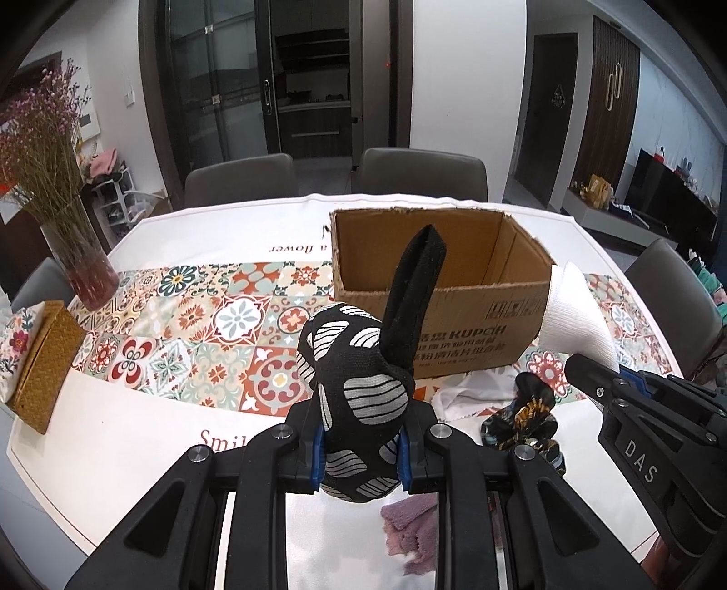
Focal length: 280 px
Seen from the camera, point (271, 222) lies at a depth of 0.62 m.
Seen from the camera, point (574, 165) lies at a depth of 1.80 m.
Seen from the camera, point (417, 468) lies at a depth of 0.07 m.
